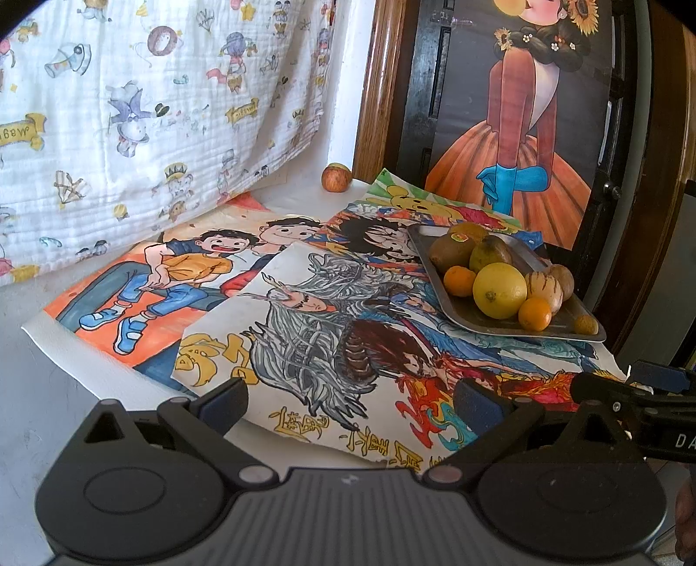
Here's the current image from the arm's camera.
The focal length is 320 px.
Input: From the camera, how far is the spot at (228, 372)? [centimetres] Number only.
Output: 17.5
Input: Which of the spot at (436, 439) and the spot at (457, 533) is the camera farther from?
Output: spot at (436, 439)
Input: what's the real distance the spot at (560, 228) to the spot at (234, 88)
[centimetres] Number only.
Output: 106.6
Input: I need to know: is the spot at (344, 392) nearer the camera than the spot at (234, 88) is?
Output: Yes.
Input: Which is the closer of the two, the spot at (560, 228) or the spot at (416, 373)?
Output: spot at (416, 373)
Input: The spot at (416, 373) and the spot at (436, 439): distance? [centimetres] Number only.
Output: 5.0
